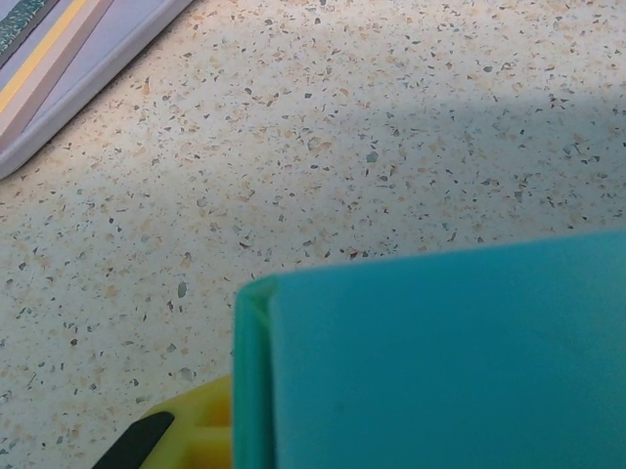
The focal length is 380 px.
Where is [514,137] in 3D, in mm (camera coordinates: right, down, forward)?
(77, -37, 144)

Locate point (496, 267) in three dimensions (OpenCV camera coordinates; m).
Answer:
(0.028, 0.005, 0.057)

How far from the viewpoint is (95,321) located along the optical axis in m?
0.13

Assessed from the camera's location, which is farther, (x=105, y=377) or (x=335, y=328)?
(x=105, y=377)

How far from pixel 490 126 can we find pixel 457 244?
51 millimetres

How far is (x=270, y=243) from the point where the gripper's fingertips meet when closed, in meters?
0.06

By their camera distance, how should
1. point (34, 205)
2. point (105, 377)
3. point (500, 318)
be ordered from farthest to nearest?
point (34, 205) > point (105, 377) > point (500, 318)

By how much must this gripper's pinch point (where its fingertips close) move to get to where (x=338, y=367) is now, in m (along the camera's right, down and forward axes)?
(0.002, -0.015, -0.040)

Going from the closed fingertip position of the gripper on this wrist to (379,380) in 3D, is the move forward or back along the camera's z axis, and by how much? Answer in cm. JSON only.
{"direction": "back", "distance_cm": 4.1}

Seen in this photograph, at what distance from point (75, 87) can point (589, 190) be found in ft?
0.65

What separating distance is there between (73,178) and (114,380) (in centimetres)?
8.3

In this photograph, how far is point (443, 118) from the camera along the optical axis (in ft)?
0.49

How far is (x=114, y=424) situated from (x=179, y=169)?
93 mm

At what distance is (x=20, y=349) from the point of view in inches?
5.21

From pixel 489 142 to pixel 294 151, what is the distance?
0.07 meters

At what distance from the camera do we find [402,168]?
0.471 ft

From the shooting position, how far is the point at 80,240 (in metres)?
0.14

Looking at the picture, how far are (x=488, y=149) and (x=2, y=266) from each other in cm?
19.0

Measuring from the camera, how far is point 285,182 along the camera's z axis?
0.14 metres

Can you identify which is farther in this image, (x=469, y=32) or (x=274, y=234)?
(x=469, y=32)

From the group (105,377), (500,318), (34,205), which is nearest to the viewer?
(500,318)

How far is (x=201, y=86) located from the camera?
0.16 meters

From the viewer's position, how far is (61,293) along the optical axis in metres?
0.14

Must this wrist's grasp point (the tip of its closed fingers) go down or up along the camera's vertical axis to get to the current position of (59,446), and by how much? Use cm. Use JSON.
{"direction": "down", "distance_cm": 3.4}

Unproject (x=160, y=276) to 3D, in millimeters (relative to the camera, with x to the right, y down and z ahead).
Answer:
(-55, 15, 137)

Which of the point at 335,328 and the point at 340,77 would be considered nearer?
the point at 335,328

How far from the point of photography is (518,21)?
16.1cm
